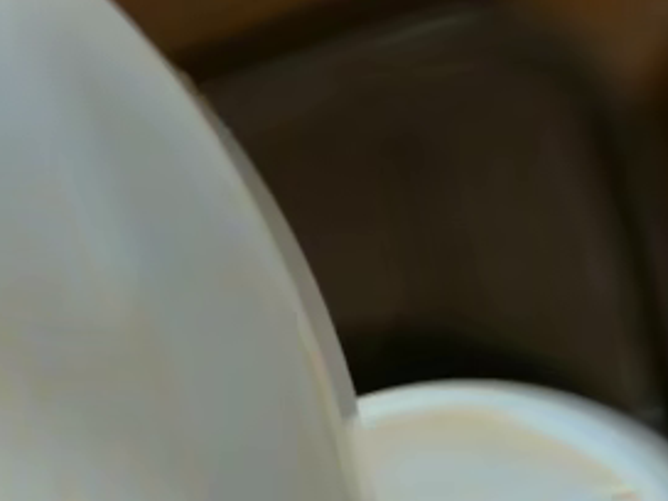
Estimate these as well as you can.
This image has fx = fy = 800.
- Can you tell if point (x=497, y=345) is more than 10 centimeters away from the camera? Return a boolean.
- true
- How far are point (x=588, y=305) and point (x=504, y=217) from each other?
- 3.7 centimeters
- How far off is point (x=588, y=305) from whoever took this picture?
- 23.8 centimeters
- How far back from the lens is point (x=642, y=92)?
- 23.0 centimeters
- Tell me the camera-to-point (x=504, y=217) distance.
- 23.7 centimeters
